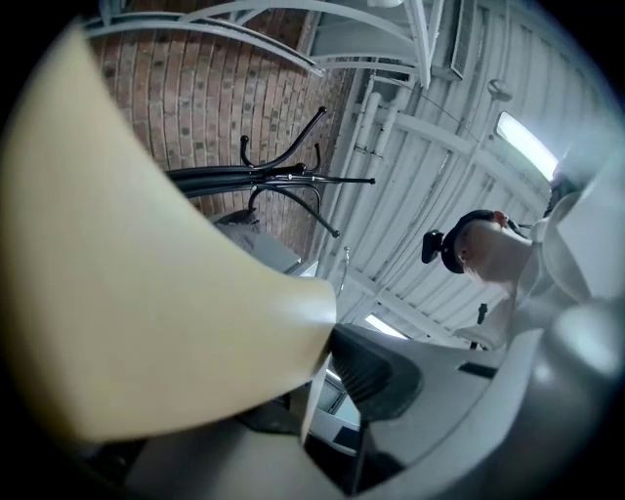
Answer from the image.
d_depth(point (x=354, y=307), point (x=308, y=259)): 0.38 m
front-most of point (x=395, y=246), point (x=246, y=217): point (x=246, y=217)
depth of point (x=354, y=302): 2.64 m
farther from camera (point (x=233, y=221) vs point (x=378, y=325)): point (x=378, y=325)
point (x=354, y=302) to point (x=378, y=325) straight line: 0.71 m
